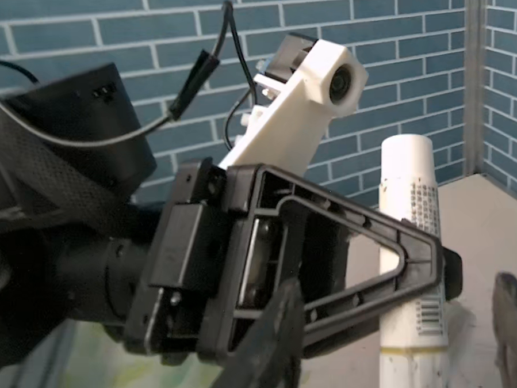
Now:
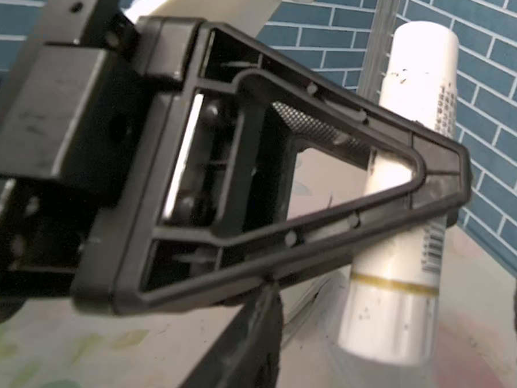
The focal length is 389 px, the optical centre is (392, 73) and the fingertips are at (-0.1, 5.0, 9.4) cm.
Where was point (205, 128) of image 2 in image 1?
[263, 240]
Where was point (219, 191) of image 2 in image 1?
[274, 282]
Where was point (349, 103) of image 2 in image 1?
[354, 211]
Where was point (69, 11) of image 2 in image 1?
[185, 181]
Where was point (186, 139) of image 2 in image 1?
[250, 250]
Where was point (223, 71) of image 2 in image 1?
[274, 198]
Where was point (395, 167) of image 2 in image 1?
[391, 256]
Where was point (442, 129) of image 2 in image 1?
[419, 219]
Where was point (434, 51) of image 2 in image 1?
[403, 157]
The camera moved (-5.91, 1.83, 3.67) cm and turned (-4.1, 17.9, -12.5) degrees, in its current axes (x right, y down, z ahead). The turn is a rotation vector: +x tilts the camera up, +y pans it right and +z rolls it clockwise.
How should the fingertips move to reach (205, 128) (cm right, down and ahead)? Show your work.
Same point in image 1: (263, 240)
Lens distortion: small
Without the rotation = (263, 240) rotated by (4.1, -17.9, 12.5) degrees = (75, 185)
Shift in x = 75 - 205 = -130 px
Pixels from centre = 75 - 392 = -317 px
Depth = (focal length * move right - pixels from centre * move ahead) / shift = (389 * (-5.91) - (-317) * 3.67) / (-130) = (-2298.99 - (-1163.39)) / (-130) = -1135.6 / (-130) = 8.7 cm
Right of the camera = (x - centre x) * depth / focal length = (205 - 392) * 8.7 / 389 = -4.2 cm
Down from the camera = (y - centre y) * depth / focal length = (128 - 73) * 8.7 / 389 = 1.2 cm
From the fingertips = (right, down, depth) - fingertips = (-4.2, 1.2, 8.7) - (-0.1, 5.0, 9.4) = (-4.1, -3.8, -0.7) cm
Between the fingers? no
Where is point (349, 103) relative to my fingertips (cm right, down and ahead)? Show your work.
Same point in image 1: (354, 211)
Lens distortion: small
Without the rotation = (354, 211) rotated by (4.1, -17.9, 12.5) degrees = (197, 166)
Shift in x = 197 - 349 = -152 px
Pixels from centre = 197 - 392 = -195 px
Depth = (focal length * move right - pixels from centre * move ahead) / shift = (389 * (-5.91) - (-195) * 3.67) / (-152) = (-2298.99 - (-715.65)) / (-152) = -1583.34 / (-152) = 10.4 cm
Right of the camera = (x - centre x) * depth / focal length = (349 - 392) * 10.4 / 389 = -1.1 cm
Down from the camera = (y - centre y) * depth / focal length = (103 - 73) * 10.4 / 389 = 0.8 cm
From the fingertips = (right, down, depth) - fingertips = (-1.1, 0.8, 10.4) - (-0.1, 5.0, 9.4) = (-1.0, -4.2, 1.0) cm
Between the fingers? no
